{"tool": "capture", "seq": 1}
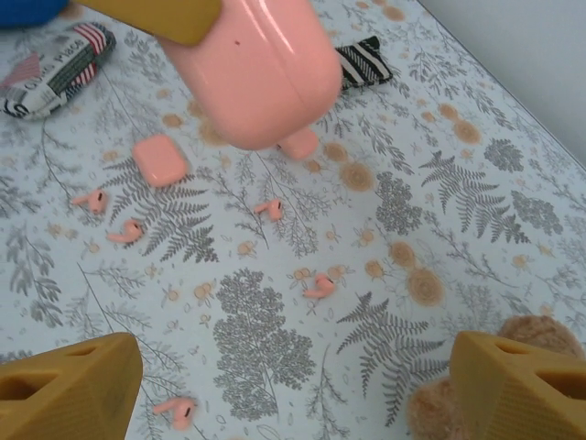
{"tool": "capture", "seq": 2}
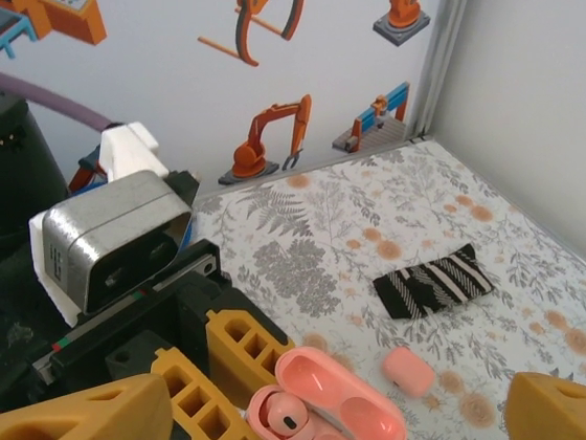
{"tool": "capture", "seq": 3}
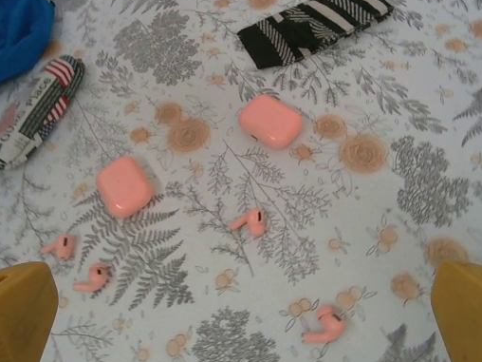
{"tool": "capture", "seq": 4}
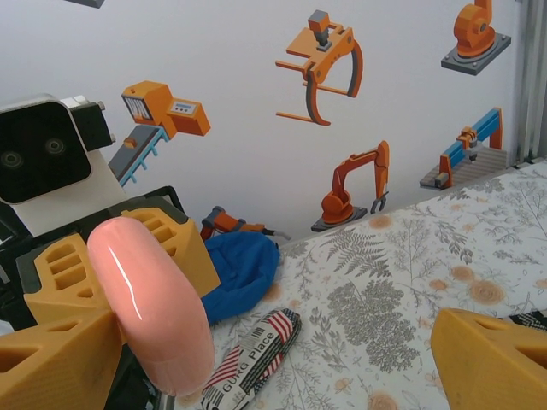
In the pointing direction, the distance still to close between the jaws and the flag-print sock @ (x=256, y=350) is 22.9 cm.
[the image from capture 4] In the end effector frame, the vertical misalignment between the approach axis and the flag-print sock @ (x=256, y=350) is 28.1 cm down.
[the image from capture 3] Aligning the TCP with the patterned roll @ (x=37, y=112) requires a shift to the left.
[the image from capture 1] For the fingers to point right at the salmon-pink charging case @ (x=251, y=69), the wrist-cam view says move up.
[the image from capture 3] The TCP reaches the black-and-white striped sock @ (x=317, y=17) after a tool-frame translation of 8.6 cm to the right, 1.3 cm up and 38.3 cm forward.
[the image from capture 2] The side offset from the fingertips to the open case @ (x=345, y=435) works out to 0.3 cm to the right.
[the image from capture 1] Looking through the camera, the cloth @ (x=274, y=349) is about 32.5 cm away.
